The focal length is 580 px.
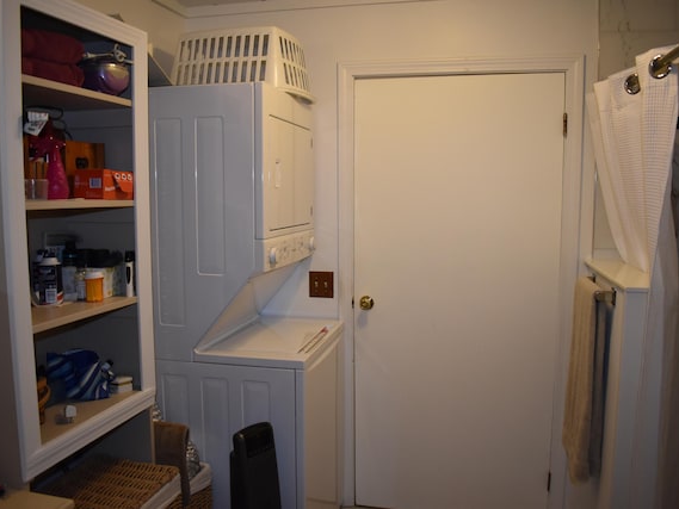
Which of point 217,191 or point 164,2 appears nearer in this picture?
point 217,191

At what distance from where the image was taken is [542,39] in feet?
7.87

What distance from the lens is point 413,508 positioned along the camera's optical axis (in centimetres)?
272

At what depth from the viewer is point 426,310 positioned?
260 centimetres

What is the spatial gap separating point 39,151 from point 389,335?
1.65 metres

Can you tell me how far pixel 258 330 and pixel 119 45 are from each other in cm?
125

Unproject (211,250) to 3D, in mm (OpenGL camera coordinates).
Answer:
(-458, 13, -2083)

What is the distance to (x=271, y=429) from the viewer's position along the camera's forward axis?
1997 millimetres

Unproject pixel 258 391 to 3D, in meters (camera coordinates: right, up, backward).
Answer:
(-0.29, -0.49, -2.07)

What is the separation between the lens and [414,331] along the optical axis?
8.59 ft

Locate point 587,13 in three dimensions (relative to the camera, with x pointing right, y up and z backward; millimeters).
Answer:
(1001, 973, -2363)

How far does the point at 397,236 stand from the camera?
2.59 meters

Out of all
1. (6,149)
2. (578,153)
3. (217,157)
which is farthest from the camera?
(578,153)

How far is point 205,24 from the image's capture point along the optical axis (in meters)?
2.65

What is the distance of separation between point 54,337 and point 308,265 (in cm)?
113

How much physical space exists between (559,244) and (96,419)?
1.90 meters

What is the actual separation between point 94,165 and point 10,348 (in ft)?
2.10

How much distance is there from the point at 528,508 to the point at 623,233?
52.7 inches

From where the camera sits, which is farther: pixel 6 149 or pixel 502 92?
pixel 502 92

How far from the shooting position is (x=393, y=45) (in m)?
2.51

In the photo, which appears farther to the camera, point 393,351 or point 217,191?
point 393,351

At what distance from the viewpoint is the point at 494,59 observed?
2435 millimetres

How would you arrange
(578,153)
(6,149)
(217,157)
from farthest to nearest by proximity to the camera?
1. (578,153)
2. (217,157)
3. (6,149)
